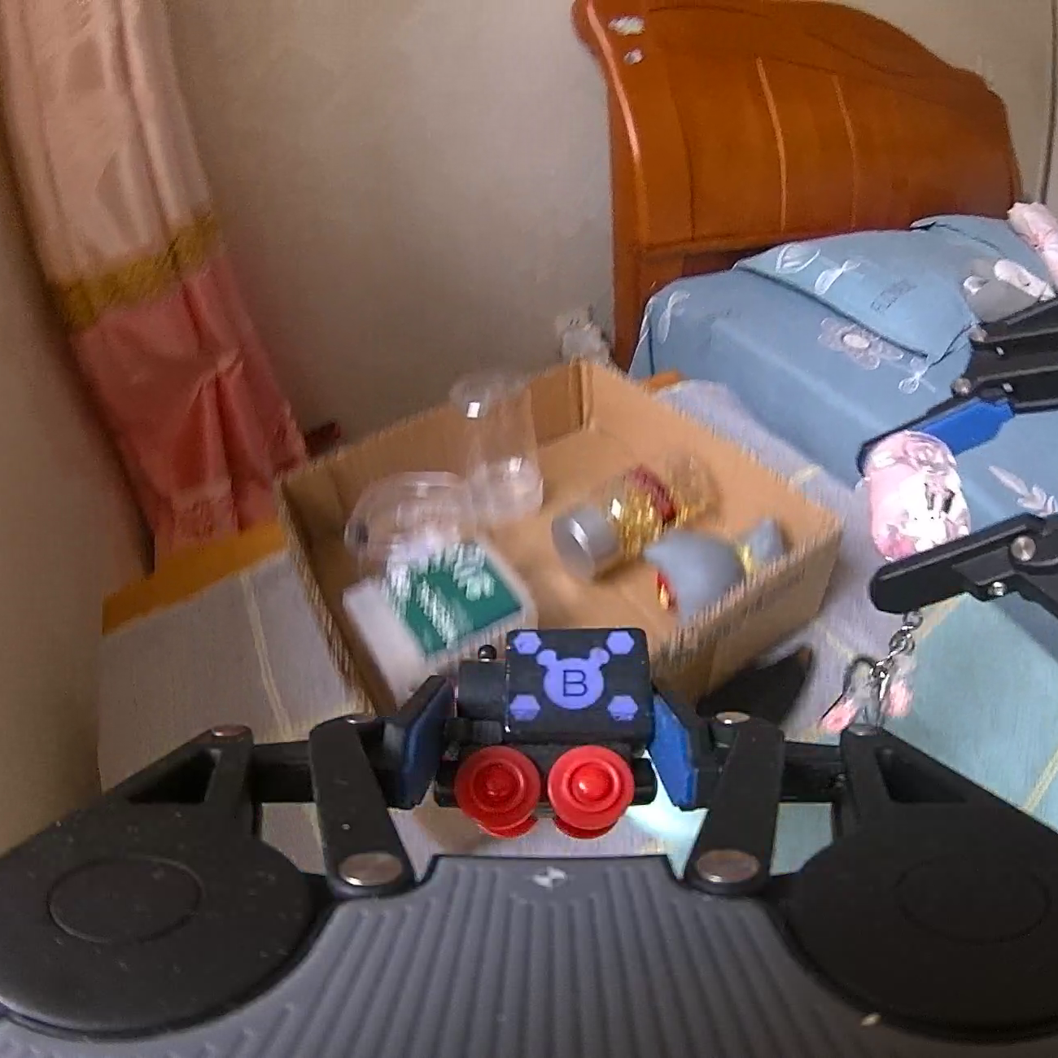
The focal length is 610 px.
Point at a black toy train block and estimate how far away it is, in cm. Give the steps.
Position in the image: (553, 729)
Endpoints: (450, 735), (653, 731)
Size in pixels = sqrt((653 - 450)**2 + (735 - 731)**2) = 203 px
Actual size ~ 4.5 cm
Distance = focal length * actual size / size in pixels = 610 * 4.5 / 203 = 13.5 cm
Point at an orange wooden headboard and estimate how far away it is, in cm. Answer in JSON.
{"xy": [761, 123], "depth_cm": 93.2}
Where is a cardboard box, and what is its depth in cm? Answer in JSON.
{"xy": [598, 424], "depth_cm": 47.7}
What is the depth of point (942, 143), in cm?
113.9
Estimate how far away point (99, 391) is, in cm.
57.3
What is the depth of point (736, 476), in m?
0.352
